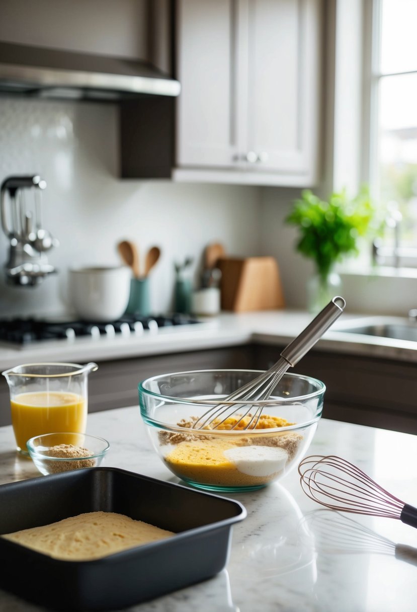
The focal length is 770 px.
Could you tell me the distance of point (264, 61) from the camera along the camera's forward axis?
3.04 m

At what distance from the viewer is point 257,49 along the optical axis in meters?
3.01

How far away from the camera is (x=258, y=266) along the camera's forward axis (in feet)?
11.2

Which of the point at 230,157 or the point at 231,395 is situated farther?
the point at 230,157

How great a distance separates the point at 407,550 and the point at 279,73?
100 inches

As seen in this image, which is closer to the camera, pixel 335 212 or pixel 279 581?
pixel 279 581

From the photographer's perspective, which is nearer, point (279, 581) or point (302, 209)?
point (279, 581)

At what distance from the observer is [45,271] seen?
2.67 m

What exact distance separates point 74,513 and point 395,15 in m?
2.97

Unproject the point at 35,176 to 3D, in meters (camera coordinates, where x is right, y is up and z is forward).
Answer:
(-0.57, 0.43, 2.55)

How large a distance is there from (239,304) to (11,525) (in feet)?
8.23

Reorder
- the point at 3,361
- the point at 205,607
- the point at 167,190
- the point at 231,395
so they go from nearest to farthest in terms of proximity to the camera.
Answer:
the point at 205,607 < the point at 231,395 < the point at 3,361 < the point at 167,190

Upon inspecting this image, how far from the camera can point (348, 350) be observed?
8.36 feet

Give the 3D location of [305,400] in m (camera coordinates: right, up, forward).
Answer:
(0.14, -0.13, 1.10)

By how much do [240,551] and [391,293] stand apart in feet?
8.01

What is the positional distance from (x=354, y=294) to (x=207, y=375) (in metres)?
2.12

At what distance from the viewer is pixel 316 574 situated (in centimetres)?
80

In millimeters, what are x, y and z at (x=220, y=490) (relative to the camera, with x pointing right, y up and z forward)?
(16, -253, 1062)

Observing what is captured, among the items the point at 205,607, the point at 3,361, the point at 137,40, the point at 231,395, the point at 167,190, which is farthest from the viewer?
the point at 167,190

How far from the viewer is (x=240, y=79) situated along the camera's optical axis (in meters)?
2.96

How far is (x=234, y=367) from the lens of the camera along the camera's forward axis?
110 inches

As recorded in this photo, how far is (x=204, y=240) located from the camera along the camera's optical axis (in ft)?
11.4

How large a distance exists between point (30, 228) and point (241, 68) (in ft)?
3.38
